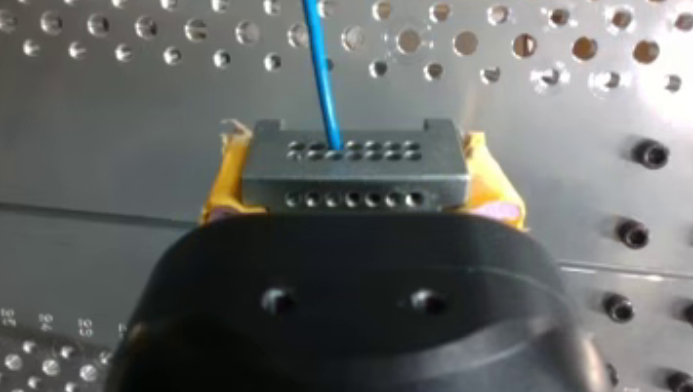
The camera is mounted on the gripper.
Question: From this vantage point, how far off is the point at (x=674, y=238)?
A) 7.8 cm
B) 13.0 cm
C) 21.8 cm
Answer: C

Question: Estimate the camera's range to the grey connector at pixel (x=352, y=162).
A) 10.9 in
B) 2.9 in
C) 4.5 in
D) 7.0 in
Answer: C

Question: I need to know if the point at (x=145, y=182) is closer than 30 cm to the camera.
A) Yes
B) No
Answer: A

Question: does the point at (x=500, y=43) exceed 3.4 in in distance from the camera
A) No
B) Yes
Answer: B

